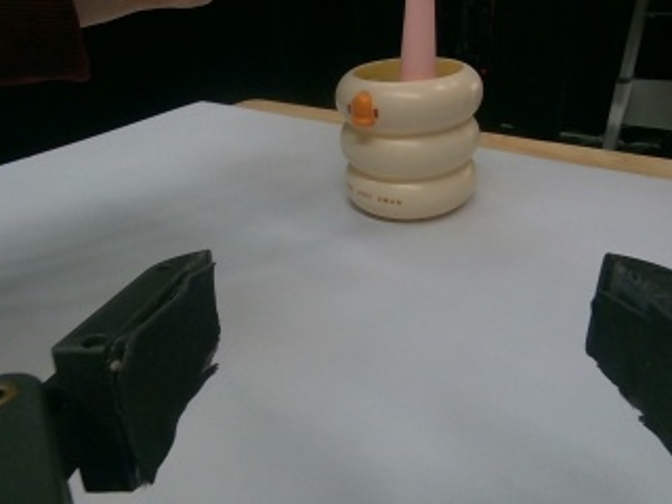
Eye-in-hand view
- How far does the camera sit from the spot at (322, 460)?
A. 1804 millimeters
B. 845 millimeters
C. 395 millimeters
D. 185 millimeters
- D
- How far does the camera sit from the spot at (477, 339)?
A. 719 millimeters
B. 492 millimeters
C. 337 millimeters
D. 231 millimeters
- D
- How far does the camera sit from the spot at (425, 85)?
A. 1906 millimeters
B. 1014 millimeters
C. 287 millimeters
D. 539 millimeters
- C
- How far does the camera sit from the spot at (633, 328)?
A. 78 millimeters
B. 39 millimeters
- A
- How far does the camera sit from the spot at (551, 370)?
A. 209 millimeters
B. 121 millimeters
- A
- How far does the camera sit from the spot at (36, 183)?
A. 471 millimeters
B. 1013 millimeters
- A
